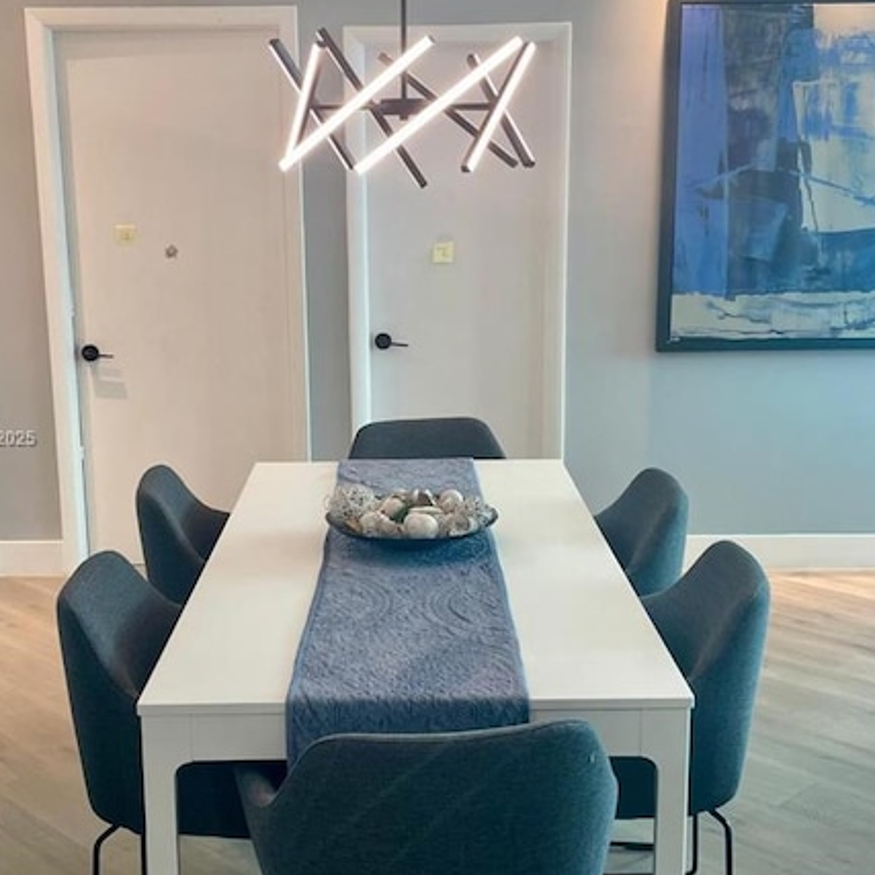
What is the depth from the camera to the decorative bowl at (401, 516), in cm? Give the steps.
Edges: (326, 510), (495, 520)
Real span parallel to the image plane ≈ 36.2 cm
Span in the image = √((495 - 326)² + (520 - 510)²) = 169 px
Focal length ≈ 1230 px
Distance from the camera = focal length × real span / span in the image = 1230 × 36.2 / 169 = 263.5 cm
